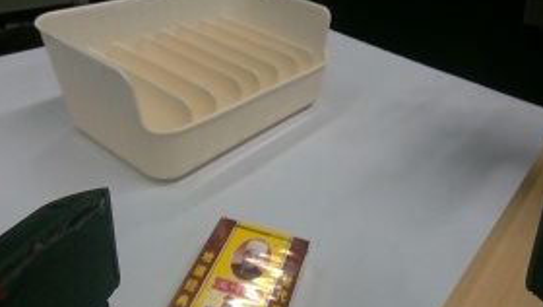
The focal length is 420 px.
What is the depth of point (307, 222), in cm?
31.0
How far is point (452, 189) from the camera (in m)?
0.364
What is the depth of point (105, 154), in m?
0.343
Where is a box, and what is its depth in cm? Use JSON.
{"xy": [191, 65], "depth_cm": 35.8}
